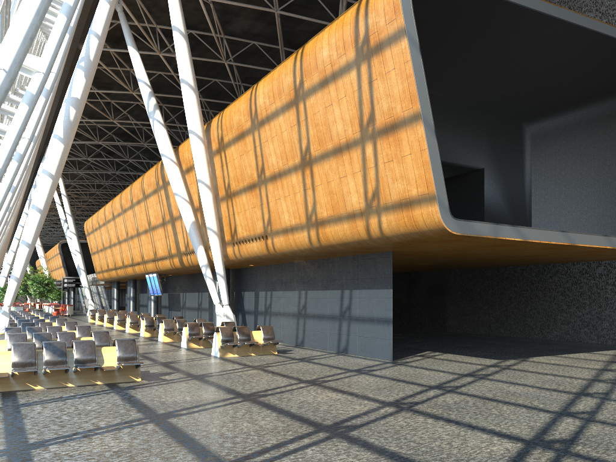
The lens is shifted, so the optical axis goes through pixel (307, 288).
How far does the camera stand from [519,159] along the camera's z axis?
821 inches

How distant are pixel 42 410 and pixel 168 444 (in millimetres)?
3086

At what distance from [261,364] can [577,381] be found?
24.2ft

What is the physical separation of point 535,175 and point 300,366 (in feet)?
44.7

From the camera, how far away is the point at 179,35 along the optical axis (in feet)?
57.6

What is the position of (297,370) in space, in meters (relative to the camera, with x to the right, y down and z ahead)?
(-0.25, 1.97, 12.76)

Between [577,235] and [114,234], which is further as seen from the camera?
[114,234]

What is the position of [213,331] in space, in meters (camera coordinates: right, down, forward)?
(-3.31, 1.51, 18.52)

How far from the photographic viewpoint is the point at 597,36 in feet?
45.0

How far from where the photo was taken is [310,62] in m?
12.9

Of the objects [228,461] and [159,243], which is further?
[159,243]

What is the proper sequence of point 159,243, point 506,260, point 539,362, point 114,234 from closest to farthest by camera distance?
1. point 539,362
2. point 506,260
3. point 159,243
4. point 114,234

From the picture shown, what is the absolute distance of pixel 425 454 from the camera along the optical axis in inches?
234

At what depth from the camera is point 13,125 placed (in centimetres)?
543

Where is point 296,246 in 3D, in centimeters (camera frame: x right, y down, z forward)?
(-33, -125, 1567)

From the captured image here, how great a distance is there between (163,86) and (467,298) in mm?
28225

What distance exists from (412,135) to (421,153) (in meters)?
0.43

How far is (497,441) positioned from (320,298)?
11.6m

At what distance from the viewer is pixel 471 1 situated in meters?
11.7

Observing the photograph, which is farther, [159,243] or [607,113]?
[159,243]

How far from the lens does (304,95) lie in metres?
13.5

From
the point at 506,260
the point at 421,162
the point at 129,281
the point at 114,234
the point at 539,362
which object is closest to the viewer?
the point at 421,162

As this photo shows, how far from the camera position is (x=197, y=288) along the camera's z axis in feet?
93.5
